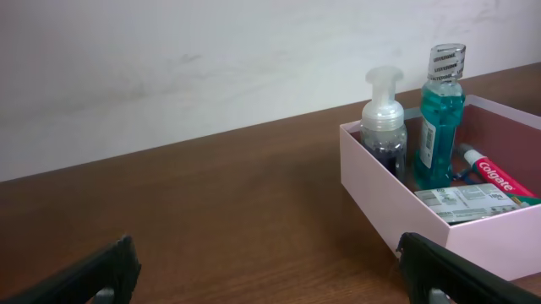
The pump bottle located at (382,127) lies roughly 24 cm from the fingertips.
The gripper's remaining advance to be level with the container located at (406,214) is 12 cm.
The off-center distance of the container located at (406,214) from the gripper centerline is 12 cm right.
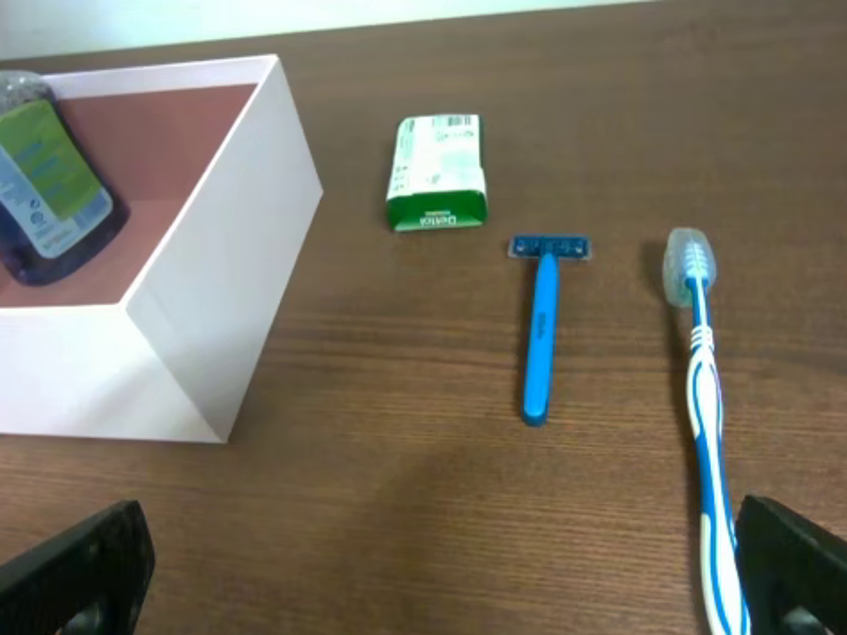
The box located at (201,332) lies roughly 18 cm from the fingertips.
